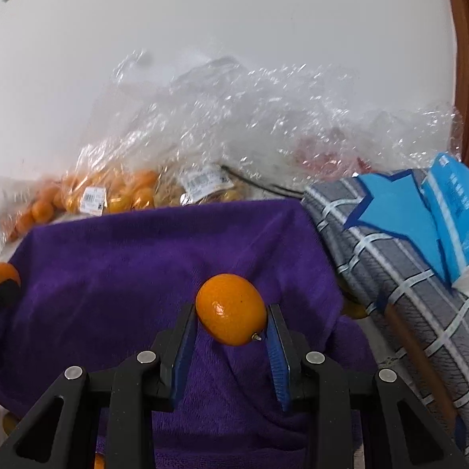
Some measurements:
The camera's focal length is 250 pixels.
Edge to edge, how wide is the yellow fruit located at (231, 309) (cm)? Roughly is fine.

approx. 3cm

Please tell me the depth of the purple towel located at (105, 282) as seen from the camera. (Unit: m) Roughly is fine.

approx. 0.21m

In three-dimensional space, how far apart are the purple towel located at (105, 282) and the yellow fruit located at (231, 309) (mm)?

approx. 159mm

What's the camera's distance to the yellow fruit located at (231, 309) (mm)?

approx. 106mm

